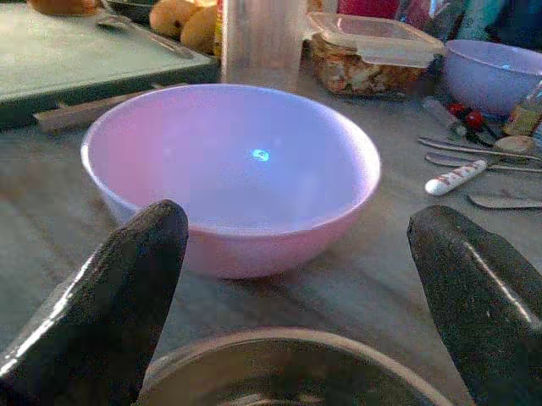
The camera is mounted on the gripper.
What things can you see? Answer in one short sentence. I can see bowls, a lidded food container, some cutlery, a green tray and some yellowish-brown fruit.
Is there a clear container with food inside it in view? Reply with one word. Yes
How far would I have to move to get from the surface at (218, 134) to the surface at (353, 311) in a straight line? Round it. 13 cm
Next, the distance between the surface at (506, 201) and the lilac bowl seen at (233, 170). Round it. 20 cm
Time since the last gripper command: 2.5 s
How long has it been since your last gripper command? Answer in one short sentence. It has been 2.5 s since my last gripper command.
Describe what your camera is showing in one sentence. My gripper's two dark fingers are over a grey tabletop with a pinkish-lilac bowl between them, a metal bowl in front, and food and cutlery in the background.
